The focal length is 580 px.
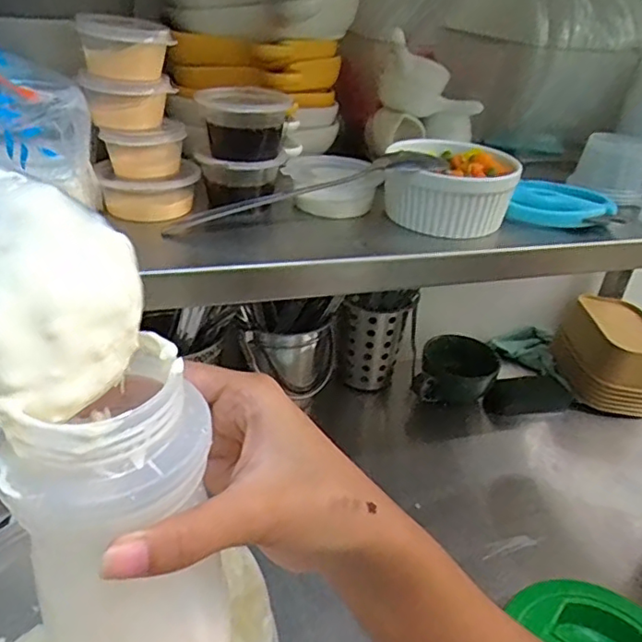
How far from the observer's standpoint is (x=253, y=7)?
0.43 meters

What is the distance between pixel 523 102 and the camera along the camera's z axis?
0.57 m

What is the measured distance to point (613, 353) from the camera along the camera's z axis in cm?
76.9

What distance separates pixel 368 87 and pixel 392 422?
0.45 meters

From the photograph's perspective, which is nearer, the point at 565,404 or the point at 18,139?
the point at 18,139

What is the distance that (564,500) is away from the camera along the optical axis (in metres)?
0.67

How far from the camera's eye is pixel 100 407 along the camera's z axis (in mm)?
224

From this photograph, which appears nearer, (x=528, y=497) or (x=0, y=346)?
(x=0, y=346)

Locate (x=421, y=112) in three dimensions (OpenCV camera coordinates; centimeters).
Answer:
(9.1, -19.0, 52.7)

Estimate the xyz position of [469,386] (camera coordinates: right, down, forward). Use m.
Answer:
(0.195, 0.086, 0.764)

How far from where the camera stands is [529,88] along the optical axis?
0.54 metres

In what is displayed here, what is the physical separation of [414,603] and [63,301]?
18.4 cm

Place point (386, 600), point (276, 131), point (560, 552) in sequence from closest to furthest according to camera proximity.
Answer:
point (386, 600), point (276, 131), point (560, 552)

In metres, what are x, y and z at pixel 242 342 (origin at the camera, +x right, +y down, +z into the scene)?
(-0.090, 0.025, 0.660)

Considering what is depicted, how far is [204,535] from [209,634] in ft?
0.30

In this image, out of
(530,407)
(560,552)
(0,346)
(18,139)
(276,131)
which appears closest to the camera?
(0,346)

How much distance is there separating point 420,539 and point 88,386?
0.496 ft

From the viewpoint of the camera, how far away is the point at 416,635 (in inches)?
9.88

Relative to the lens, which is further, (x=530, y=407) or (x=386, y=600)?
(x=530, y=407)

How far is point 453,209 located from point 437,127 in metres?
0.18

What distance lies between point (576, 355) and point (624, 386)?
0.229ft

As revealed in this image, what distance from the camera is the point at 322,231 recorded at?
1.371ft

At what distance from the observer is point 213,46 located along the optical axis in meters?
0.45
